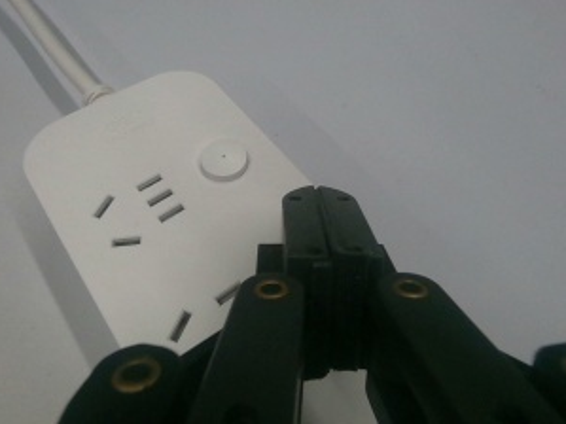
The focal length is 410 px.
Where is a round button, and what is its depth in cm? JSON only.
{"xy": [222, 161], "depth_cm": 12.5}
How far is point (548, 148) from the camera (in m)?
0.177
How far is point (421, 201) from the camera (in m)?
0.159
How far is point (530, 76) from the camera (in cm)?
20.0
